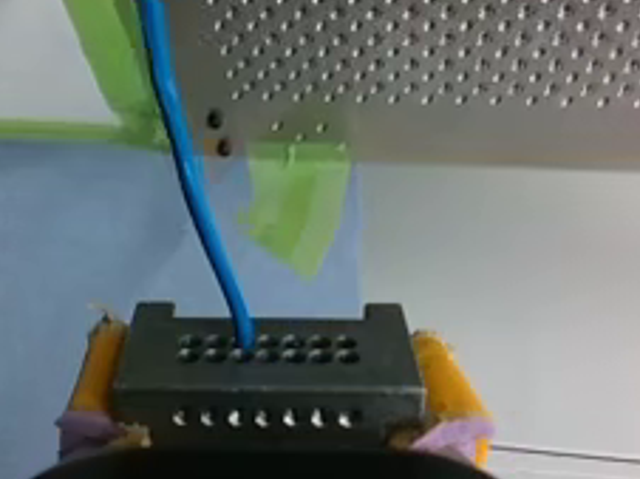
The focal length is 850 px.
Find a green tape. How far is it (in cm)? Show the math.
Position in the image: (298, 171)
Edge pixels: (287, 262), (302, 144)
Apparent span = sqrt((302 - 287)^2 + (262 - 144)^2) = 119 px
True span: about 8.2 cm
Distance from the camera = focal length * true span / apparent span = 850 * 8.2 / 119 = 58.6 cm
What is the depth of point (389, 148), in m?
0.57
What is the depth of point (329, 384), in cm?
11.1
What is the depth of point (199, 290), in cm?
81.9
